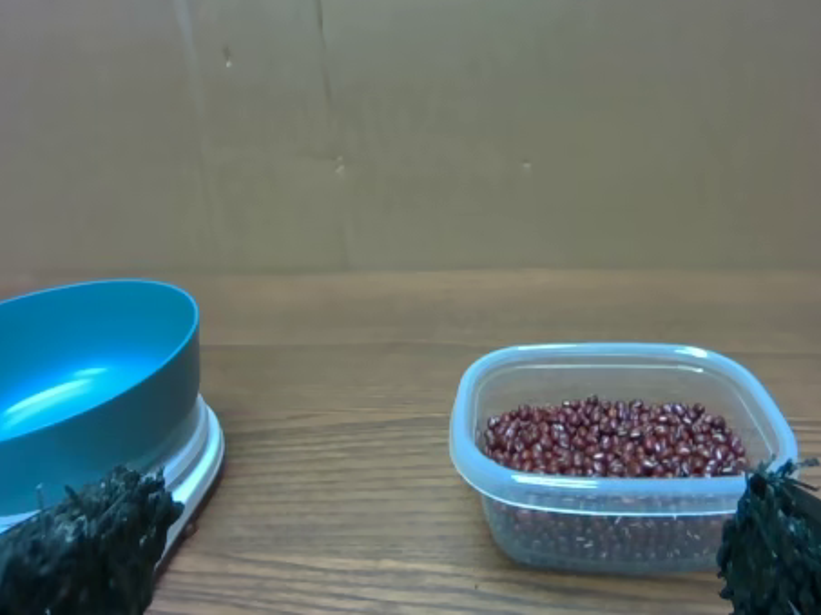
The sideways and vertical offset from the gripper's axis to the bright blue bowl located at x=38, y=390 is 26.7 cm to the left and 14.4 cm down.
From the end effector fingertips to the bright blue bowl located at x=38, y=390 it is 38.5 cm.
